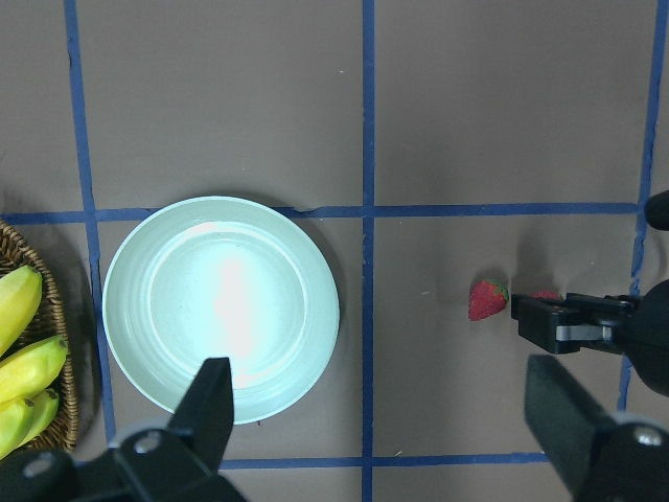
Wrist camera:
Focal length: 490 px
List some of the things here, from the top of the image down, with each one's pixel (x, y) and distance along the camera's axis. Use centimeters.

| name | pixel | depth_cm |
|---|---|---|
| brown wicker basket | [15, 252] | 40.3 |
| light green plate | [200, 278] | 42.4 |
| yellow banana | [20, 289] | 36.9 |
| red strawberry | [487, 298] | 42.1 |
| yellow banana | [30, 369] | 37.3 |
| yellow banana | [46, 403] | 39.6 |
| yellow banana | [16, 414] | 36.9 |

